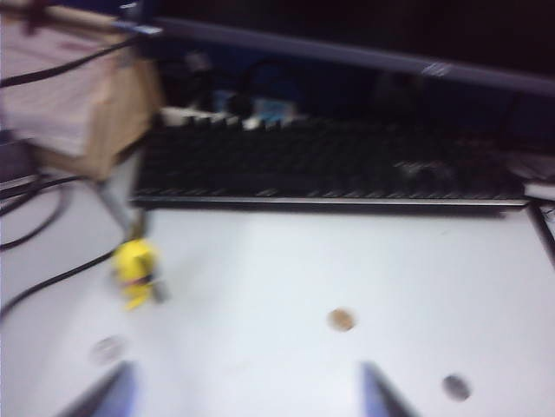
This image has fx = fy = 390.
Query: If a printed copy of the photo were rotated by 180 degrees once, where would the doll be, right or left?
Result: Right.
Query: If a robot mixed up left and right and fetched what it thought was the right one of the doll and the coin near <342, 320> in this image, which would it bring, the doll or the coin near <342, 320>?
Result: The doll.
